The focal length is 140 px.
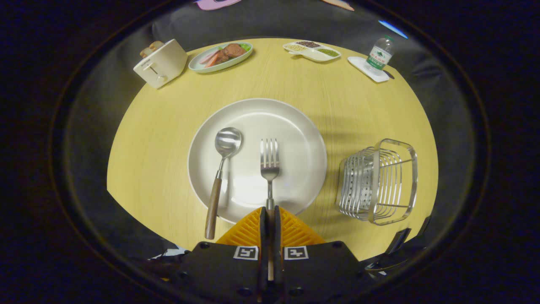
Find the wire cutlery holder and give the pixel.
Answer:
(379, 181)

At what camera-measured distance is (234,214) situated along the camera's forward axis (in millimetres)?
177

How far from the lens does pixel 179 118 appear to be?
259mm

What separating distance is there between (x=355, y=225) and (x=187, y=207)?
0.30 m

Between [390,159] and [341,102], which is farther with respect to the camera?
[341,102]

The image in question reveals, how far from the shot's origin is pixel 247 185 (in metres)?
0.21

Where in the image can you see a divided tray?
[312, 51]

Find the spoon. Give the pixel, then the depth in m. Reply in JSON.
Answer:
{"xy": [215, 191], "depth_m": 0.175}

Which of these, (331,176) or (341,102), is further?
(341,102)

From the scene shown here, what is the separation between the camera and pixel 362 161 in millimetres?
145

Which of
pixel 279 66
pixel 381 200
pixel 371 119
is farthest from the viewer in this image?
pixel 279 66

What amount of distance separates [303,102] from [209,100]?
207mm

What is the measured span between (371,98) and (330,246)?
1.232 ft

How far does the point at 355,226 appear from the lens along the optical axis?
17.9 cm

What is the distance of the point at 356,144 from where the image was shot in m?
0.22

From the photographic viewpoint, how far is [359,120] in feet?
0.78

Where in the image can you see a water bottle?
(381, 54)

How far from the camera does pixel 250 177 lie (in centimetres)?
21.1

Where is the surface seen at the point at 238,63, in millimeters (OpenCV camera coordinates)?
(-99, -320, 310)

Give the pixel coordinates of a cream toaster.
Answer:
(161, 63)

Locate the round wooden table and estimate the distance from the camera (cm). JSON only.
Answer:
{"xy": [168, 126], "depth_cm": 25.4}

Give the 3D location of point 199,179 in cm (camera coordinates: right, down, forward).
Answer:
(-11.7, 4.0, 19.8)

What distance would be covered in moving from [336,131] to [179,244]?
409 mm
